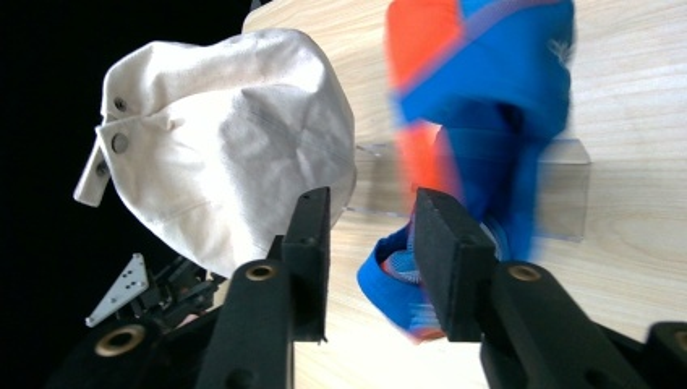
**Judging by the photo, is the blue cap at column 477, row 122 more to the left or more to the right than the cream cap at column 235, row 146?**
right

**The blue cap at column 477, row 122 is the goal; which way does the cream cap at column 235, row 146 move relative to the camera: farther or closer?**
closer

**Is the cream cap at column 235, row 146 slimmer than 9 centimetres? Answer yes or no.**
no

